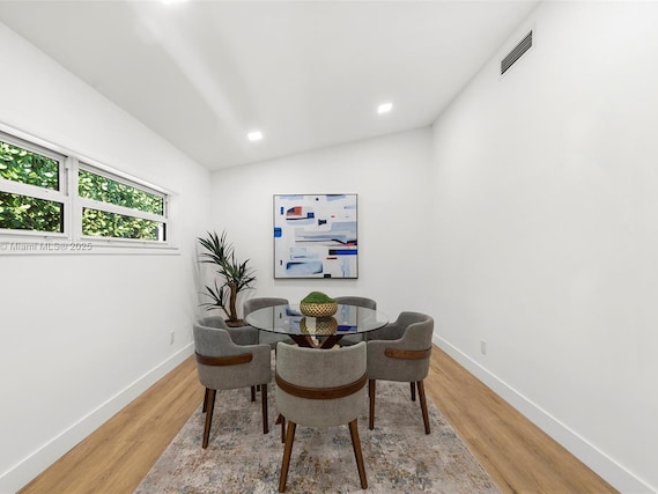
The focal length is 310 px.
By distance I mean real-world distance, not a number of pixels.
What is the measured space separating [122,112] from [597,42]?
11.5 feet

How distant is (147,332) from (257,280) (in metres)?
1.90

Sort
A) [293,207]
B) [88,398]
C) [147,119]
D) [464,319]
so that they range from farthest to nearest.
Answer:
[293,207], [464,319], [147,119], [88,398]

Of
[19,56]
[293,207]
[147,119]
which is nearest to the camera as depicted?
[19,56]

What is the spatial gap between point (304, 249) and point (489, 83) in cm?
300

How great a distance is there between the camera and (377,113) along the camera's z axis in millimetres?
3901

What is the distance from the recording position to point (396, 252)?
4732 millimetres

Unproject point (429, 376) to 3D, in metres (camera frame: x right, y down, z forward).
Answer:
(1.07, 1.39, 3.36)

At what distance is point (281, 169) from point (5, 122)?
3332 mm

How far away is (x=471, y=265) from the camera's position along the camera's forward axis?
3537 millimetres

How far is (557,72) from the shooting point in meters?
2.29

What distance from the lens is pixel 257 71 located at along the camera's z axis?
2.45 metres

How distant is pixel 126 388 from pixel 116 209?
5.17 feet

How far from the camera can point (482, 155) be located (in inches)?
130

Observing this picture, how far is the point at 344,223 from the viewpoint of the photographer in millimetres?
4674

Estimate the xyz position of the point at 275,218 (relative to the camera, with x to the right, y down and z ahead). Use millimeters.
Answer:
(-825, -442, 4666)

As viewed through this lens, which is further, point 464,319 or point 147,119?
point 464,319

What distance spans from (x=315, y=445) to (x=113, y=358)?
179 centimetres

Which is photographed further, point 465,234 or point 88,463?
point 465,234

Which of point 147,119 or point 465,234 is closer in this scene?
point 147,119

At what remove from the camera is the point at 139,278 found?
2.85 metres

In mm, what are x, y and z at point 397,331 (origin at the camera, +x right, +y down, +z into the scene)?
(625, 783, 2887)

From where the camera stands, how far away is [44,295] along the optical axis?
185cm
